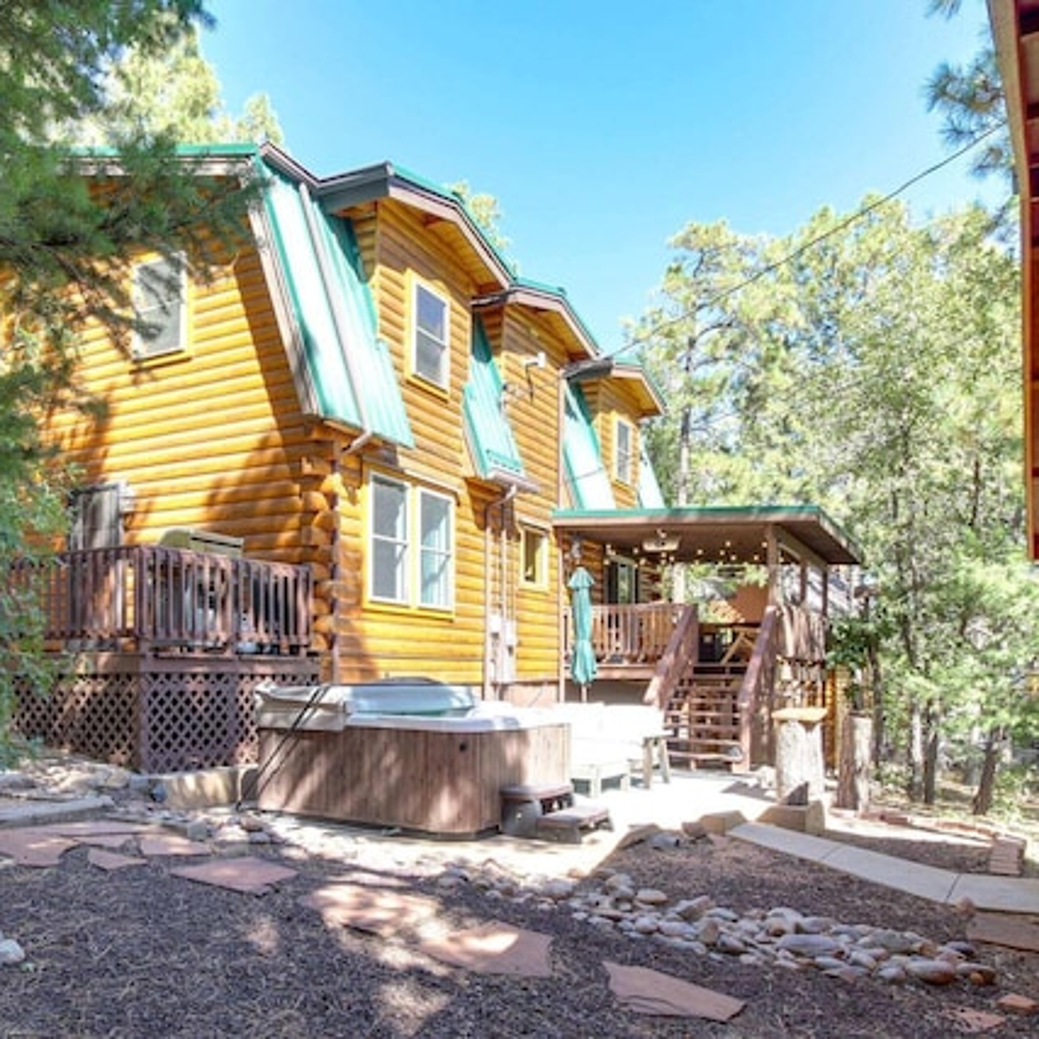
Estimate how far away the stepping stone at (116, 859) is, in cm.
545.5
